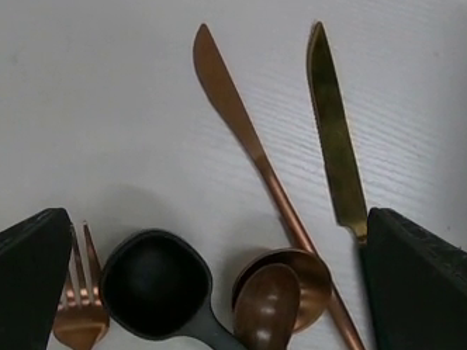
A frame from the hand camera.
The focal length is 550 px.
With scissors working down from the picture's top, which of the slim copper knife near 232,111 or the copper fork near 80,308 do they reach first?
the slim copper knife
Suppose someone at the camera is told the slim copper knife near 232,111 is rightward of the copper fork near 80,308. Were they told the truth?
yes
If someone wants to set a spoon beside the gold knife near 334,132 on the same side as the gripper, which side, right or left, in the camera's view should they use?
left
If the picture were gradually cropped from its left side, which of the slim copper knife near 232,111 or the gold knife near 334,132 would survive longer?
the gold knife
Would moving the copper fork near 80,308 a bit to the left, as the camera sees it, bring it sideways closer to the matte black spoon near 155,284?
no
